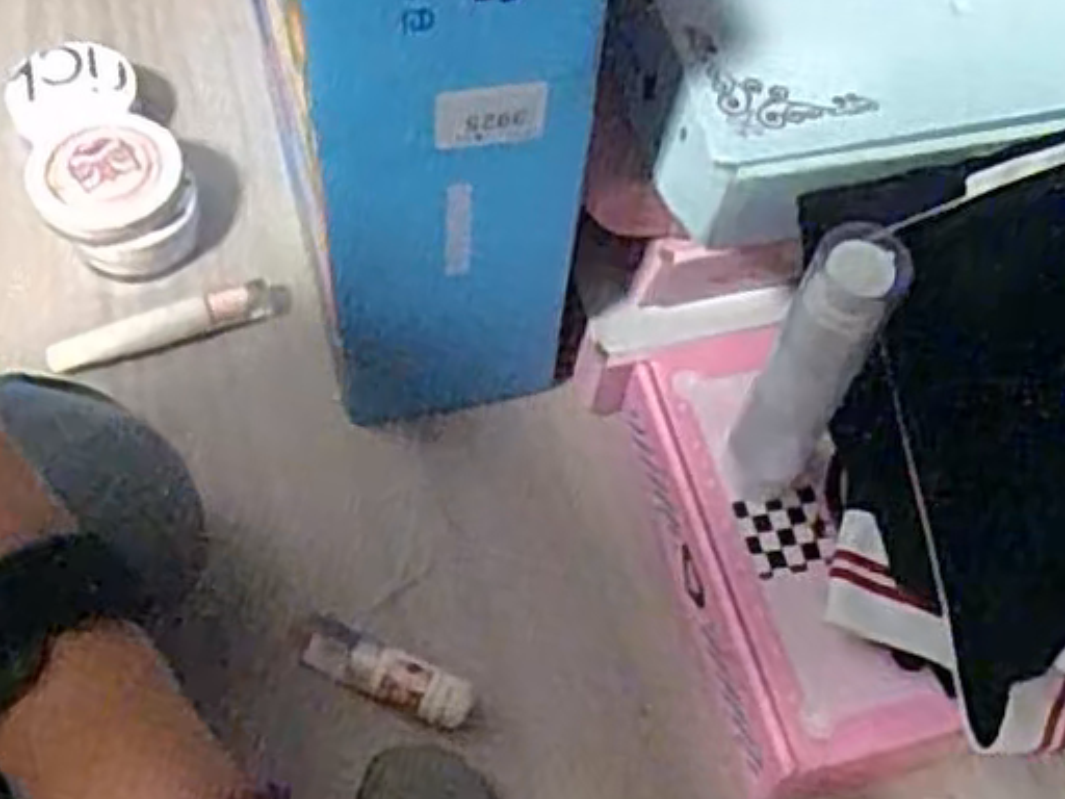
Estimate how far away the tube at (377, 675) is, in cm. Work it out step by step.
Edges: (303, 640), (473, 714)
Physical size ≈ 7.7 cm
Size in the image = sqrt((473 - 303)^2 + (714 - 640)^2) = 185 px
Focal length ≈ 1330 px
Depth = focal length * physical size / size in the image = 1330 * 7.7 / 185 = 55.4 cm
